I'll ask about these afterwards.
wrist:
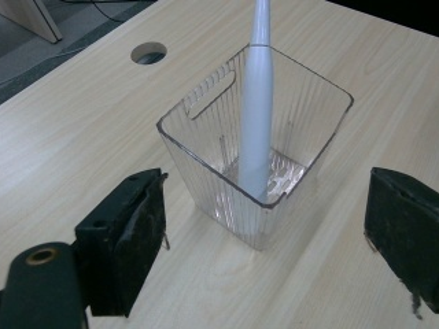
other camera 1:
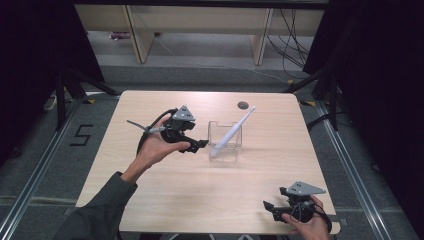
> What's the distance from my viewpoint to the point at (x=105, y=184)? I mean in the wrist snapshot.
308 millimetres
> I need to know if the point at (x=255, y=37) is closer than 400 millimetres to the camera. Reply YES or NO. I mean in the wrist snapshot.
YES
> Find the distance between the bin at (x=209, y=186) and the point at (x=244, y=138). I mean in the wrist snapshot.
52 millimetres
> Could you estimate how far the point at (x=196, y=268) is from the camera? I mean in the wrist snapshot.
255 millimetres
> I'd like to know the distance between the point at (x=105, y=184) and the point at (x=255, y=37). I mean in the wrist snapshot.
203 millimetres
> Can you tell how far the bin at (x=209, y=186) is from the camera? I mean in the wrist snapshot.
204 millimetres
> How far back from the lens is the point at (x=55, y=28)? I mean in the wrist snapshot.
1473 millimetres
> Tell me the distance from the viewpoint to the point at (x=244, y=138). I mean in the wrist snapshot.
232 millimetres
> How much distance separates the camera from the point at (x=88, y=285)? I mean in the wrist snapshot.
70 millimetres
